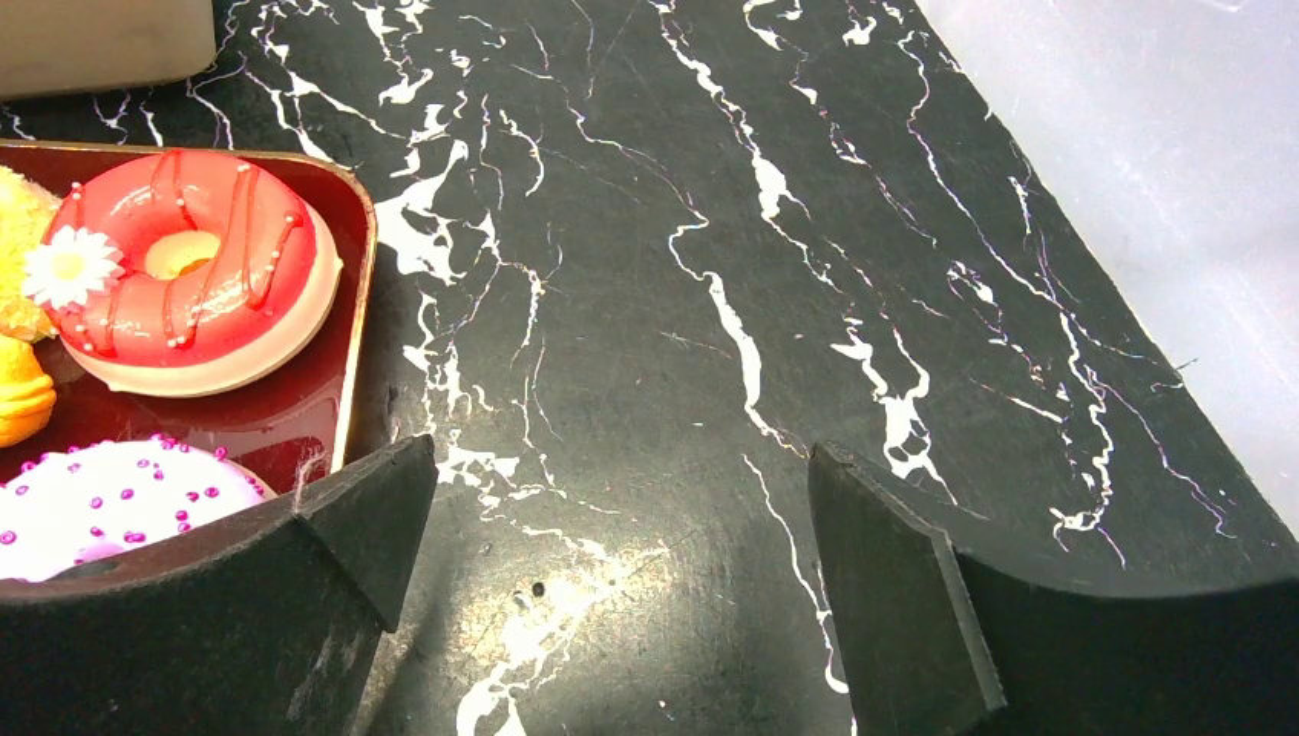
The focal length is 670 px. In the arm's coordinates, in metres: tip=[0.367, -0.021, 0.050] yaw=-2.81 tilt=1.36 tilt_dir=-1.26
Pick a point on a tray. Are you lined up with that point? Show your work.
Tray: at (278, 420)
Going straight down, the gripper lands at: (606, 504)
Error right in the image ~ -0.090 m
Error up in the image ~ 0.019 m
Image right, in the arm's axes = (cos(yaw), sin(yaw)) = (cos(-2.81), sin(-2.81)) = (-0.946, -0.326)
Image up, in the arm's axes = (-sin(yaw), cos(yaw)) = (0.326, -0.946)
Move = error right * image right + error up * image up = -0.090 * (-0.946, -0.326) + 0.019 * (0.326, -0.946) = (0.091, 0.011) m
Target = tip + move = (0.367, -0.021) + (0.091, 0.011) = (0.458, -0.010) m
Distance to move = sqrt(0.091**2 + 0.011**2) = 0.092 m
Lined up (within 0.02 m)? 0.092 >= 0.02, so no
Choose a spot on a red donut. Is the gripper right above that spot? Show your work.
Red donut: at (183, 322)
Going straight down, the gripper lands at: (606, 504)
Error right in the image ~ -0.104 m
Error up in the image ~ 0.030 m
Image right, in the arm's axes = (cos(yaw), sin(yaw)) = (cos(-2.81), sin(-2.81)) = (-0.946, -0.326)
Image up, in the arm's axes = (-sin(yaw), cos(yaw)) = (0.326, -0.946)
Move = error right * image right + error up * image up = -0.104 * (-0.946, -0.326) + 0.030 * (0.326, -0.946) = (0.108, 0.006) m
Target = tip + move = (0.367, -0.021) + (0.108, 0.006) = (0.475, -0.015) m
Distance to move = sqrt(0.108**2 + 0.006**2) = 0.108 m
Lined up (within 0.02 m)? 0.108 >= 0.02, so no
